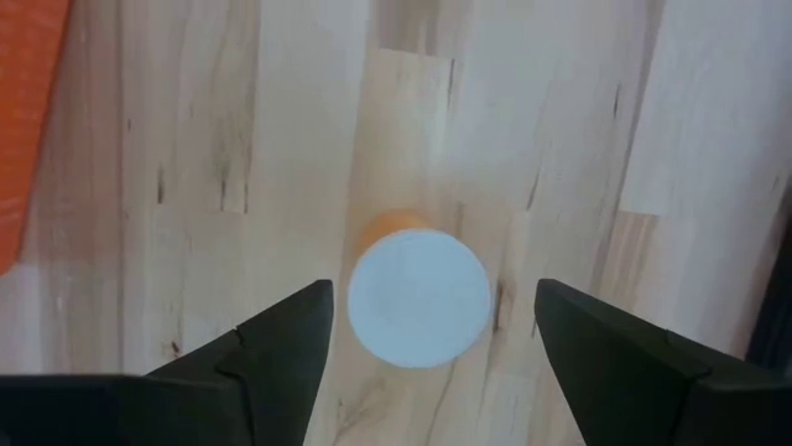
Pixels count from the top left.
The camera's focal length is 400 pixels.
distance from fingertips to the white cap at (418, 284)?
About 1.4cm.
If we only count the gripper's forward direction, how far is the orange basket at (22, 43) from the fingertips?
Around 5.1cm forward.
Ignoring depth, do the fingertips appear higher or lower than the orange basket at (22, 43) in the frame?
In the frame, the fingertips appear lower than the orange basket at (22, 43).
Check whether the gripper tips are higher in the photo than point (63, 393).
Yes.
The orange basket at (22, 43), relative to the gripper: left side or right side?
Left!
